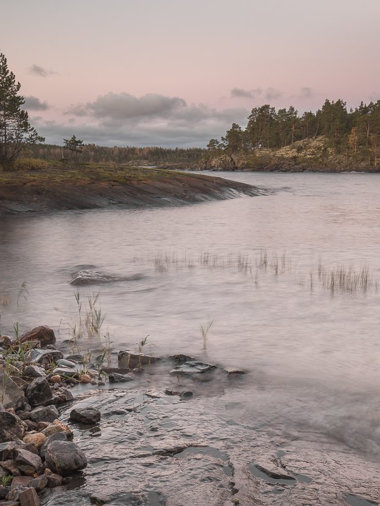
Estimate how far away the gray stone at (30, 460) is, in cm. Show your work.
Edge pixels: (14, 461), (42, 462)
Physical span ~ 30.1 cm
Apparent span = sqrt((42 - 14)**2 + (462 - 461)**2) = 28 px
Focal length ~ 470 px
Distance from the camera = focal length * physical span / apparent span = 470 * 30.1 / 28 = 505.2 cm
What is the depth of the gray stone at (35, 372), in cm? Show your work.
Edge pixels: (23, 370), (46, 374)
Physical span ~ 36.4 cm
Apparent span = sqrt((46 - 23)**2 + (374 - 370)**2) = 23 px
Distance from the camera = focal length * physical span / apparent span = 470 * 36.4 / 23 = 743.8 cm
